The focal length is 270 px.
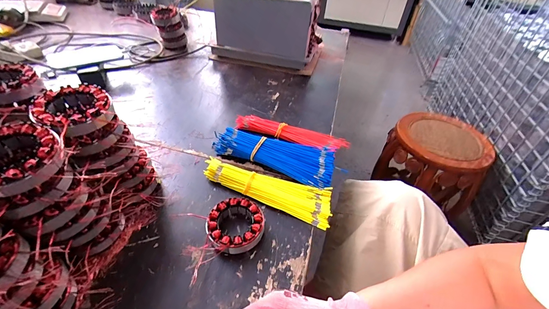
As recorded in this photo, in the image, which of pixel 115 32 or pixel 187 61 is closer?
pixel 187 61

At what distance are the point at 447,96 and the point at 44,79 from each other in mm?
1633

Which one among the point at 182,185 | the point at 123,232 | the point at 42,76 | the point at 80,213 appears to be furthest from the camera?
the point at 42,76

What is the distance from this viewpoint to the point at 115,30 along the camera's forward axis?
3.372 ft

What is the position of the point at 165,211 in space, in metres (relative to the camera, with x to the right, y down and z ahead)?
(-0.185, 0.096, 0.459)

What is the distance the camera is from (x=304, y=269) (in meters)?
0.39

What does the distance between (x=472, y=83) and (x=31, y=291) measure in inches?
56.77

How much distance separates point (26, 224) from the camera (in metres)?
0.30

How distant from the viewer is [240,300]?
362 mm

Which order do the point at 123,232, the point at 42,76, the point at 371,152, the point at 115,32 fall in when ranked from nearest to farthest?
the point at 123,232 < the point at 42,76 < the point at 115,32 < the point at 371,152

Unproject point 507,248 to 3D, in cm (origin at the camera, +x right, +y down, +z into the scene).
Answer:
(28.3, 11.4, 32.7)

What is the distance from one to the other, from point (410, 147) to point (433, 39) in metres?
1.43

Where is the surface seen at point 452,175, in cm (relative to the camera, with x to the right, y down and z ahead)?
(56.1, 6.6, 85.0)

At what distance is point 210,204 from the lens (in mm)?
473

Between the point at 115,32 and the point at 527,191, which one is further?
the point at 115,32

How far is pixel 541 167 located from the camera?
2.430 ft

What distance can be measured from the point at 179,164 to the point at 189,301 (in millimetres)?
259

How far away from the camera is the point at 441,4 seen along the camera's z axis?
1.90 m

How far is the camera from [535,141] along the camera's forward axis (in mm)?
770

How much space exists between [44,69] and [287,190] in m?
0.81

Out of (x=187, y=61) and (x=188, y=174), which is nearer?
(x=188, y=174)

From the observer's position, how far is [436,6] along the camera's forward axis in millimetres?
2001

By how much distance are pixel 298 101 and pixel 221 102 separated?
0.21m
